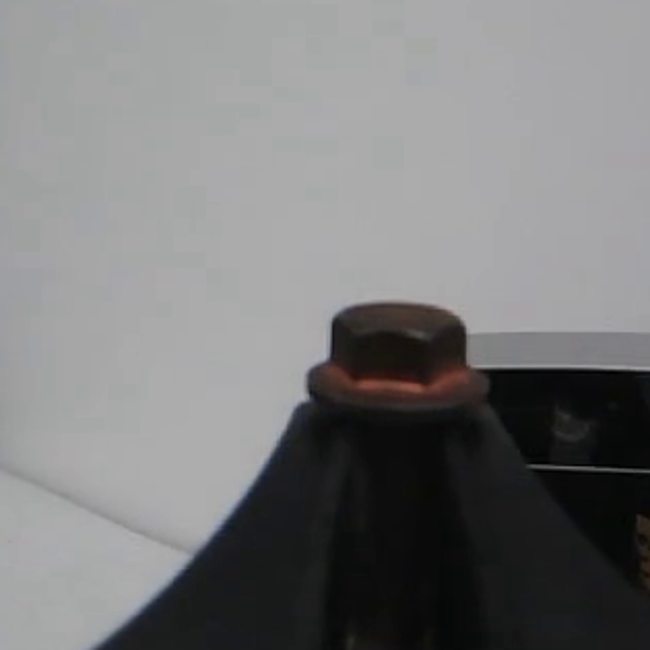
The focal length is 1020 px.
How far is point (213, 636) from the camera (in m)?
0.070
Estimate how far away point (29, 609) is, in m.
0.695
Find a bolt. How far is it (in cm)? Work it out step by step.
Position in the image: (397, 353)
Edge pixels: (331, 342), (465, 342)
Size in pixels = 465 − 331 = 134 px
Real size ≈ 1.5 cm
Depth = focal length × real size ÷ size in pixels = 1020 × 1.5 ÷ 134 = 11.4 cm
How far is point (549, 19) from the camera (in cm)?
62.4
